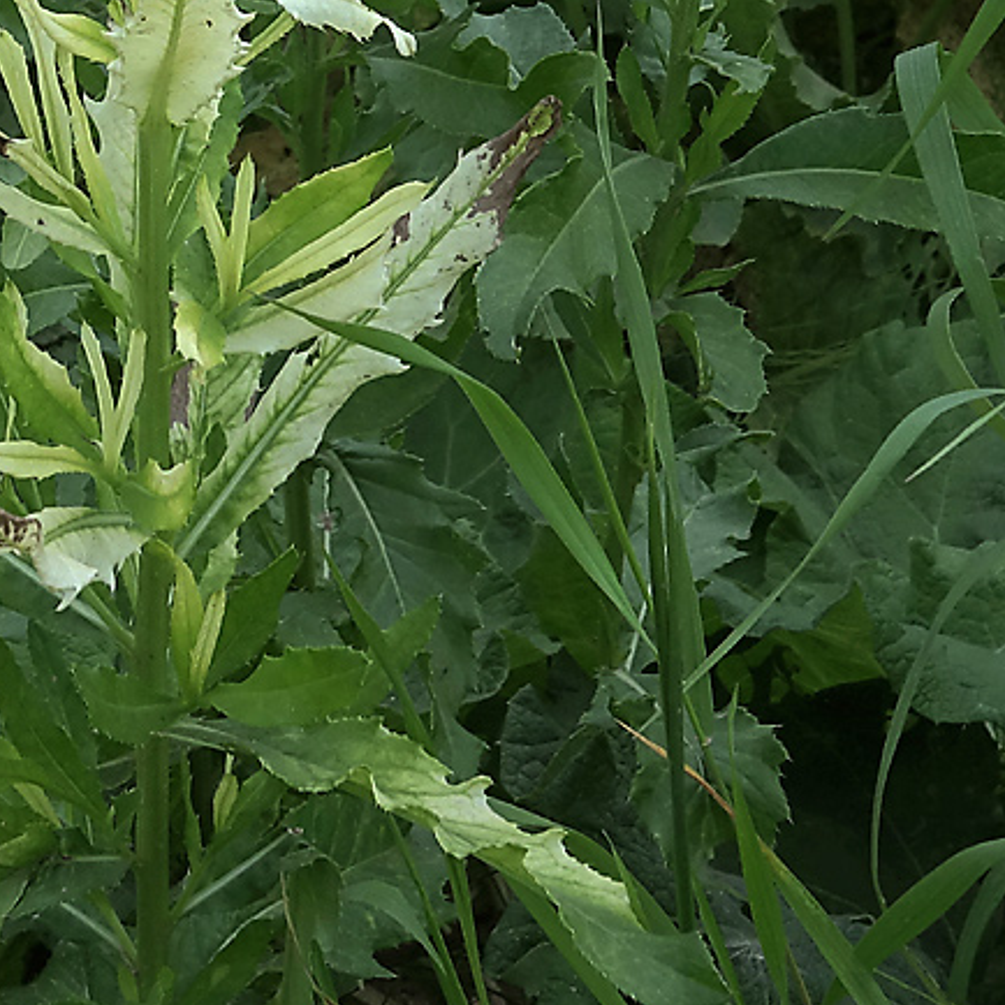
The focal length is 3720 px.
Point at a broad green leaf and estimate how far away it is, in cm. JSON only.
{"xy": [499, 846], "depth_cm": 116.3}
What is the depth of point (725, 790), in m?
1.482
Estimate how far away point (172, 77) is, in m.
1.113
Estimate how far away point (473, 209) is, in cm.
125.7
